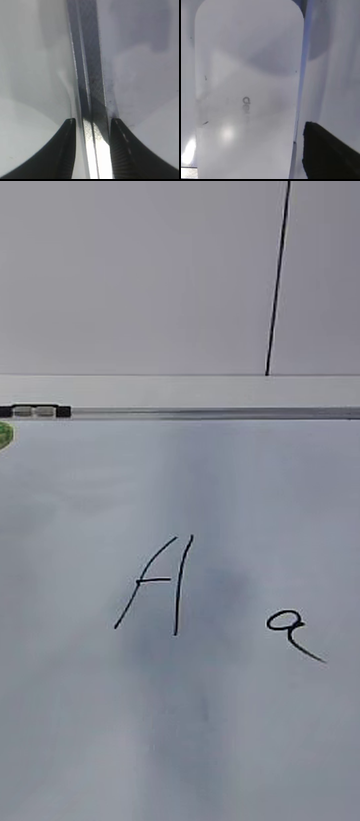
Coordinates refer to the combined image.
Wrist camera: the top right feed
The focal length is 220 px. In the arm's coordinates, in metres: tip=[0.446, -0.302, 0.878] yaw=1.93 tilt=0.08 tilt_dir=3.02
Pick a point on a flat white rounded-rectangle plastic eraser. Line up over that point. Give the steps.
Flat white rounded-rectangle plastic eraser: at (248, 94)
Going straight down, the gripper lands at: (236, 123)
Error right in the image ≈ 0.008 m
Error up in the image ≈ 0.018 m
Image right, in the arm's axes = (cos(yaw), sin(yaw)) = (cos(1.93), sin(1.93)) = (-0.352, 0.936)
Image up, in the arm's axes = (-sin(yaw), cos(yaw)) = (-0.936, -0.352)
Move = error right × image right + error up × image up = 0.008 × (-0.352, 0.936) + 0.018 × (-0.936, -0.352) = (-0.020, 0.001) m
Goal = tip + move = (0.446, -0.302) + (-0.020, 0.001) = (0.426, -0.301) m
Distance to move = √((-0.020)² + 0.001²) = 0.02002 m
Lined up to begin with (within 0.02 m)? 0.02002 ≥ 0.02, so no
